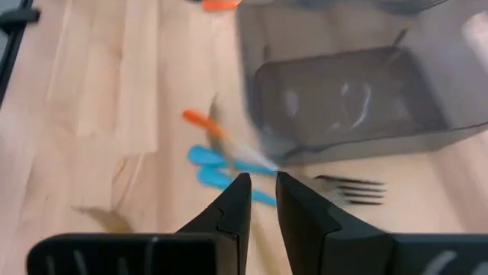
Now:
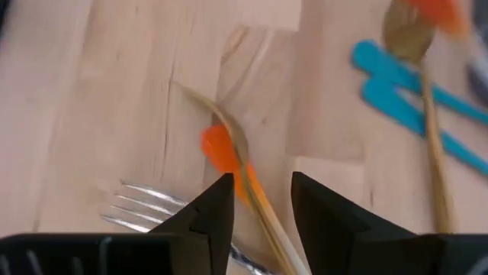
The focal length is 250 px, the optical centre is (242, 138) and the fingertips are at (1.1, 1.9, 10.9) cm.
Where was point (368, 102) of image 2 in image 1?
[203, 182]
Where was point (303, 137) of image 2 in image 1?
[167, 216]
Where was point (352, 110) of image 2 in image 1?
[195, 189]
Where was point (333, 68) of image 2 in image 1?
[180, 166]
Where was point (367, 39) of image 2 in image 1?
[197, 143]
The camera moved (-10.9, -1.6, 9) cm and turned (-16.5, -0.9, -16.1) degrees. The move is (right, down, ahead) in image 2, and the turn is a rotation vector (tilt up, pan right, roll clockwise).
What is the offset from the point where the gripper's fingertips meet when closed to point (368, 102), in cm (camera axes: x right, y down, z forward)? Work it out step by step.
Match in image 1: (203, 182)
Lens distortion: small
Without the rotation = (203, 182) rotated by (16.5, 0.9, 16.1) degrees = (207, 98)
Parallax in x = 207 - 368 = -161 px
Pixels from centre = 207 - 242 = -35 px
Depth = (focal length * move right - pixels from centre * move ahead) / parallax = (250 * (-10.9) - (-35) * 9) / (-161) = (-2725 - (-315)) / (-161) = -2410 / (-161) = 15.0 cm
Right of the camera = (x - centre x) * depth / focal length = (368 - 242) * 15.0 / 250 = 7.6 cm
Down from the camera = (y - centre y) * depth / focal length = (102 - 138) * 15.0 / 250 = -2.2 cm
From the fingertips = (right, down, depth) - fingertips = (7.6, -2.2, 15.0) - (1.1, 1.9, 10.9) = (6.5, -4.1, 4.1) cm
Between the fingers? no
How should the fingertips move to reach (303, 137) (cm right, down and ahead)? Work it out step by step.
Match in image 1: (167, 216)
Lens distortion: small
Without the rotation = (167, 216) rotated by (16.5, 0.9, 16.1) degrees = (166, 120)
Parallax in x = 166 - 303 = -137 px
Pixels from centre = 166 - 242 = -76 px
Depth = (focal length * move right - pixels from centre * move ahead) / parallax = (250 * (-10.9) - (-76) * 9) / (-137) = (-2725 - (-684)) / (-137) = -2041 / (-137) = 14.9 cm
Right of the camera = (x - centre x) * depth / focal length = (303 - 242) * 14.9 / 250 = 3.6 cm
Down from the camera = (y - centre y) * depth / focal length = (137 - 138) * 14.9 / 250 = -0.1 cm
From the fingertips = (right, down, depth) - fingertips = (3.6, -0.1, 14.9) - (1.1, 1.9, 10.9) = (2.5, -2.0, 4.0) cm
Between the fingers? no
